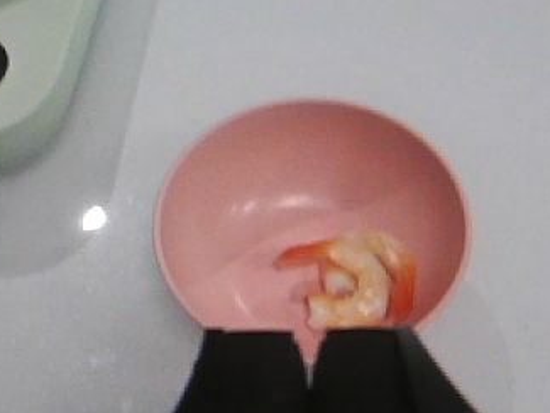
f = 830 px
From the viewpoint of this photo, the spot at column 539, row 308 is 0.39 metres away.
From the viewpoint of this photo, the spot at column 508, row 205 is 0.43 metres away.
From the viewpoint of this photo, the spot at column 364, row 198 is 0.41 metres away.
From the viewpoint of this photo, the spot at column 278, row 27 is 0.50 metres away.
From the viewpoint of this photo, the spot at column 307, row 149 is 0.40 metres away.
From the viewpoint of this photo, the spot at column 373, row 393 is 0.10 metres away.
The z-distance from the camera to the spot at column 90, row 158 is 0.45 metres.
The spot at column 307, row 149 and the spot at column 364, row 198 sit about 0.04 metres from each other.
